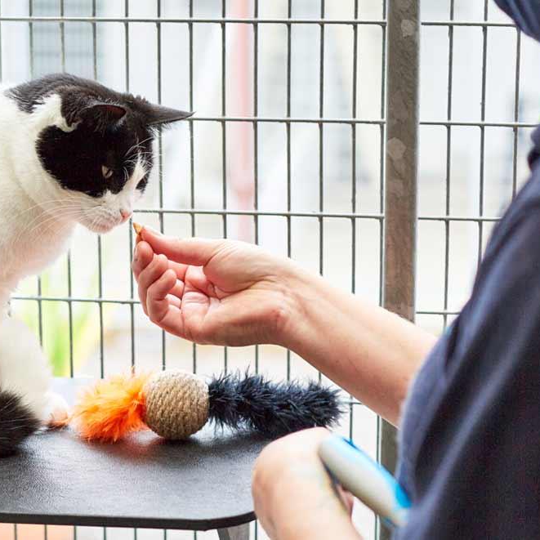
The distance from the camera to point (475, 350) comes out to 65.0 centimeters.
Judging by eye, the cat toy seen at (200, 404) is 108.8 centimeters from the camera.
As the crow flies, the cat toy seen at (200, 404) to the woven sisal ball seen at (176, 403) is 2.2 centimeters.
